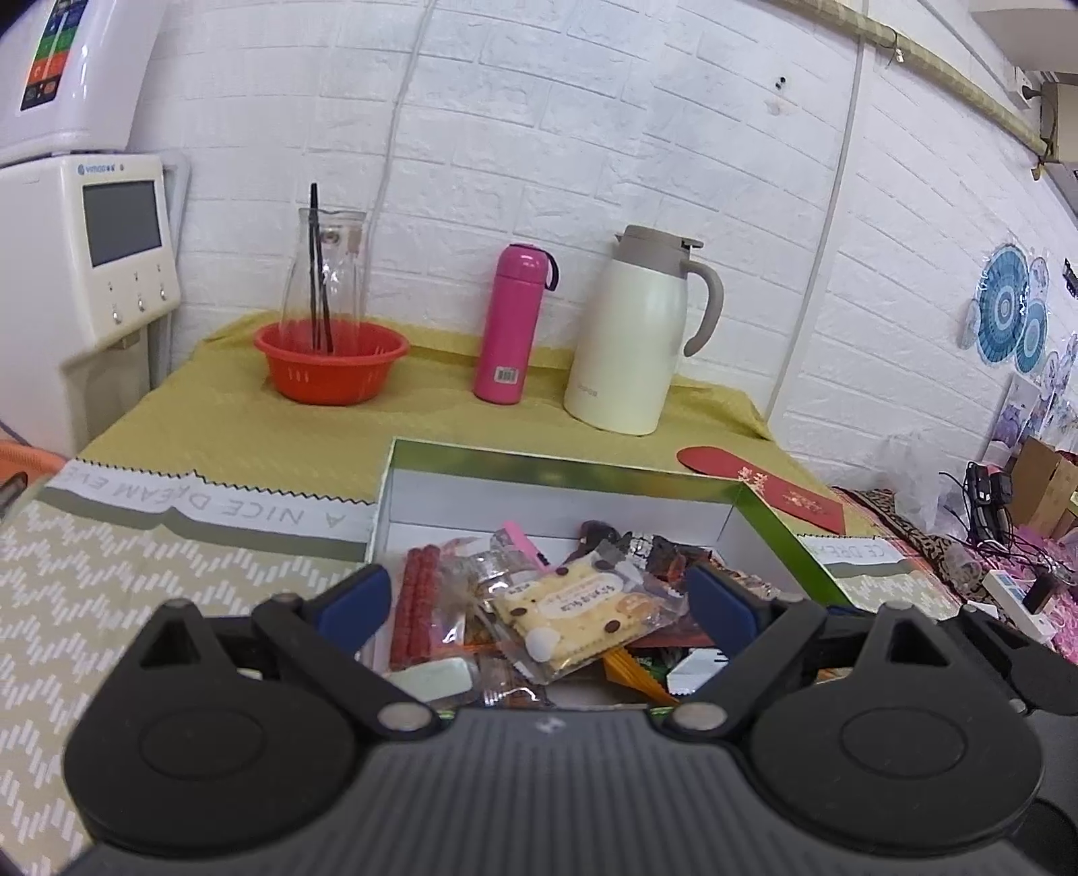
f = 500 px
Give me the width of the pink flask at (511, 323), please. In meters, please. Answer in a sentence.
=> The real width of the pink flask at (511, 323) is roughly 0.064 meters.
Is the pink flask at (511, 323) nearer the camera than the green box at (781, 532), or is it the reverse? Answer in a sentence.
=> From the camera's viewpoint, the closer of the pink flask at (511, 323) and the green box at (781, 532) is the green box.
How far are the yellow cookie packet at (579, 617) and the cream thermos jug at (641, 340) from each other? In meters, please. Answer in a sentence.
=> The distance separating the yellow cookie packet at (579, 617) and the cream thermos jug at (641, 340) is roughly 0.436 meters.
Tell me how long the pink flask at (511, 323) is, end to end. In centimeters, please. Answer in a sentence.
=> Measured along its longest side, the pink flask at (511, 323) is about 20.3 centimeters.
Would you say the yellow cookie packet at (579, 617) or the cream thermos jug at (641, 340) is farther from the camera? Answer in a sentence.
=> When the yellow cookie packet at (579, 617) and the cream thermos jug at (641, 340) are compared by camera distance, the farther is the cream thermos jug.
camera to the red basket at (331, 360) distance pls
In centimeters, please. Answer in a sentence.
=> The distance from the camera to the red basket at (331, 360) is 46.3 centimeters.
